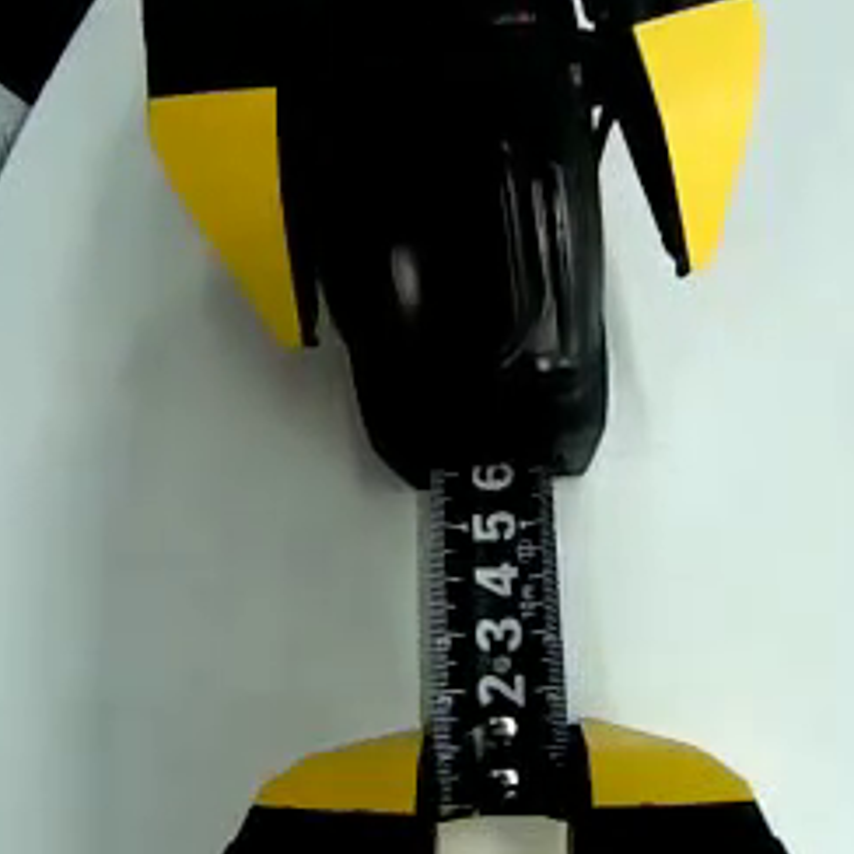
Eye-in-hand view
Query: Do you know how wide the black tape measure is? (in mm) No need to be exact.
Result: 22 mm
